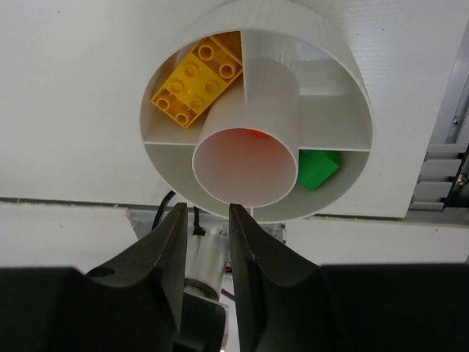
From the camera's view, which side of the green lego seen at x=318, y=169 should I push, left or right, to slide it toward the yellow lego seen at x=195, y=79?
Right.
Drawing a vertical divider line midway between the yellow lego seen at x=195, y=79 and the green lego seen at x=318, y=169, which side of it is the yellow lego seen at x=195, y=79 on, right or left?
Left.
